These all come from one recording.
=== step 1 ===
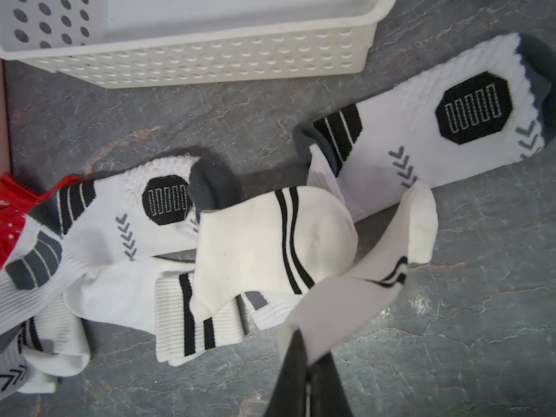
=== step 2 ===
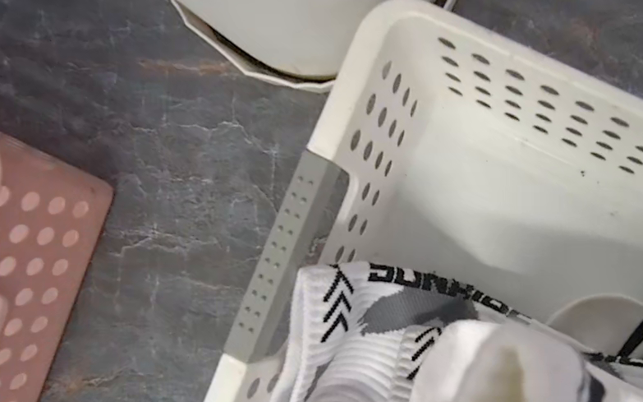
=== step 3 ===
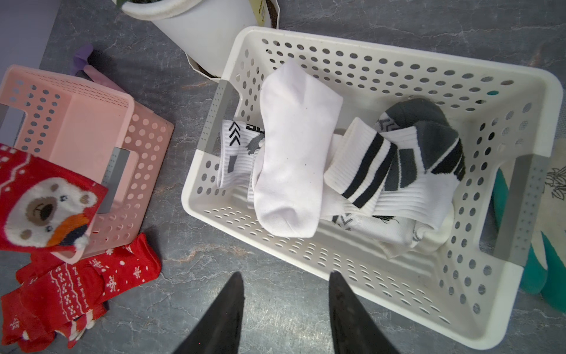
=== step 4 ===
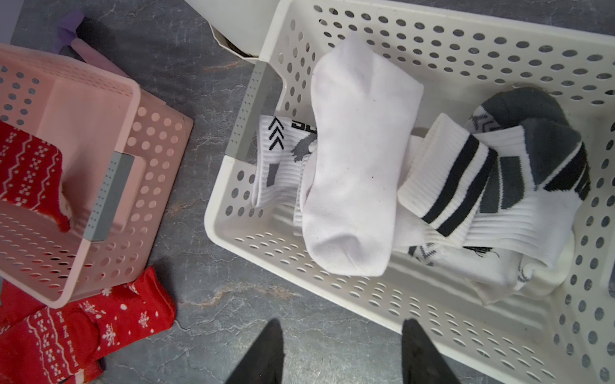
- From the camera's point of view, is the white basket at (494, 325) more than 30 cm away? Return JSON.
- {"result": false}
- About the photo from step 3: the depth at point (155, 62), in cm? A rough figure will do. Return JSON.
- {"result_cm": 36}
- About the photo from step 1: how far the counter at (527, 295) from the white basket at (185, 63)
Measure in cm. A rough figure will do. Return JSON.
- {"result_cm": 33}
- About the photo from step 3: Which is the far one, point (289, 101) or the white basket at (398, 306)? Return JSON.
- {"result": "point (289, 101)"}
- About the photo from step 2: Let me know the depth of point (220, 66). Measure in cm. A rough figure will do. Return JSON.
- {"result_cm": 33}
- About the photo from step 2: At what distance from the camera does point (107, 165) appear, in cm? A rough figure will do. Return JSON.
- {"result_cm": 34}
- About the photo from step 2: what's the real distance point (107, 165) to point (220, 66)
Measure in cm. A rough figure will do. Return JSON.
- {"result_cm": 8}
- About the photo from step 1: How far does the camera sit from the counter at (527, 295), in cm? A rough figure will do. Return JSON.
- {"result_cm": 19}
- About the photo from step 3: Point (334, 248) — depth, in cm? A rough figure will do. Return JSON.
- {"result_cm": 24}
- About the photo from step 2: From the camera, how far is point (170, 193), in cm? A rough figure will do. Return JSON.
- {"result_cm": 33}
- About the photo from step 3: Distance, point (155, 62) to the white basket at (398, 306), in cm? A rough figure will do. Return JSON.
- {"result_cm": 48}
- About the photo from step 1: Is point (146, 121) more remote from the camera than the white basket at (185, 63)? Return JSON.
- {"result": true}
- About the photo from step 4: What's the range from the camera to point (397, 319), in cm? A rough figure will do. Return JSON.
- {"result_cm": 18}
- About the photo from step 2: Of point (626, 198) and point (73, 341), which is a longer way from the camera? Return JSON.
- {"result": "point (73, 341)"}
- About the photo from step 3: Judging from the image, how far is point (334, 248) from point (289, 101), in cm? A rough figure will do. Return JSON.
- {"result_cm": 17}
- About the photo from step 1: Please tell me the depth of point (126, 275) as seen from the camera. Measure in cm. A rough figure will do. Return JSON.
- {"result_cm": 28}
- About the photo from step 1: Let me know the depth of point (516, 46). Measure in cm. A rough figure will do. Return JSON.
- {"result_cm": 17}
